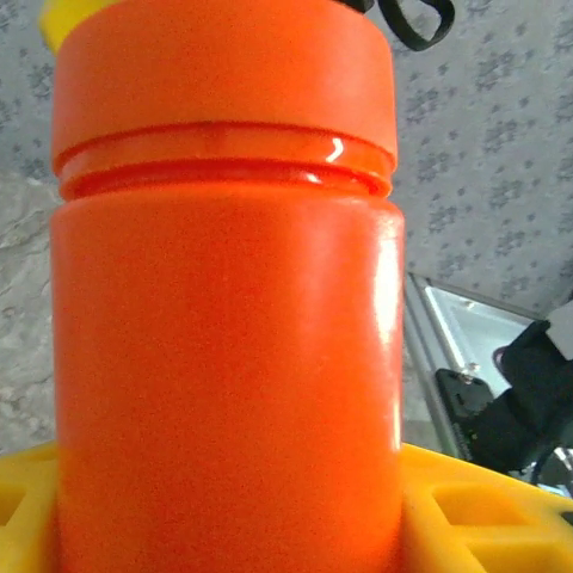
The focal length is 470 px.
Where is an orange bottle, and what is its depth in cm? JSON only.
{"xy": [228, 227], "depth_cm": 4.9}
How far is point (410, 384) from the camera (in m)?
0.528
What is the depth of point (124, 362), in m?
0.052
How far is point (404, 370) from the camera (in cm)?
54.7
